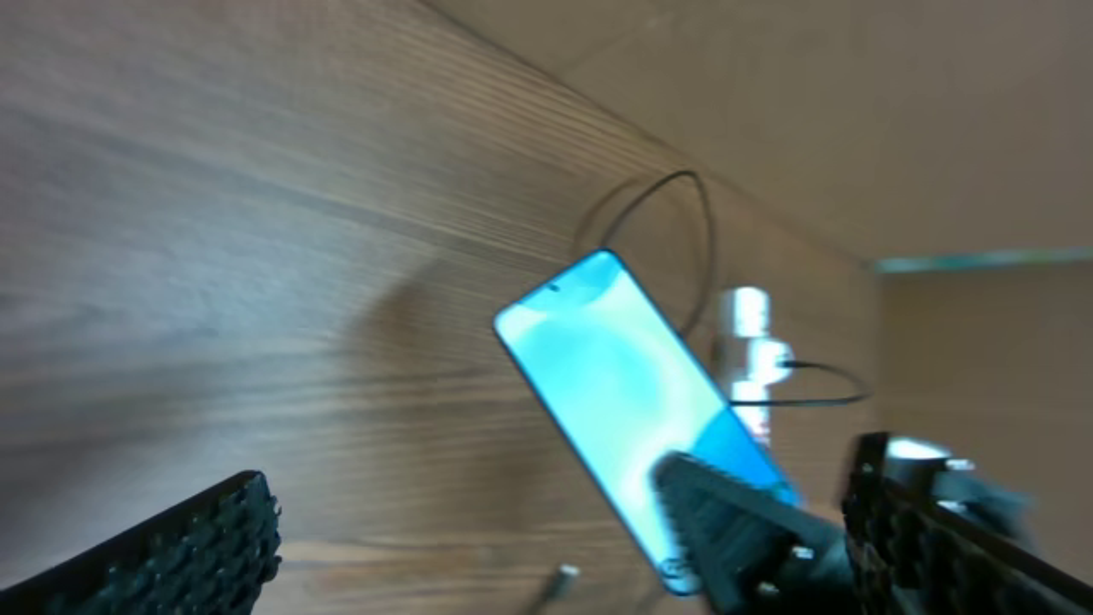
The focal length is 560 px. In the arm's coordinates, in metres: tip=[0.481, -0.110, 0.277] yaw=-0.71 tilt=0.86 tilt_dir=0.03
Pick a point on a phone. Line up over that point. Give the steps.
Phone: at (632, 398)
Spot straight below the gripper: (214, 395)
Offset right in the picture ≈ 0.146 m
Offset up in the picture ≈ 0.004 m
Picture right, in the arm's axes = (cos(yaw), sin(yaw)) = (cos(-0.71), sin(-0.71)) = (0.758, -0.652)
Picture up, in the arm's axes = (-sin(yaw), cos(yaw)) = (0.652, 0.758)
Move = offset right * picture right + offset up * picture up = 0.146 * (0.758, -0.652) + 0.004 * (0.652, 0.758) = (0.113, -0.092) m
New position = tip + move = (0.481, -0.110) + (0.113, -0.092) = (0.594, -0.202) m
Length of the move = sqrt(0.113^2 + (-0.092)^2) = 0.146 m
Lined up to begin with (within 0.02 m)? 0.146 >= 0.02, so no
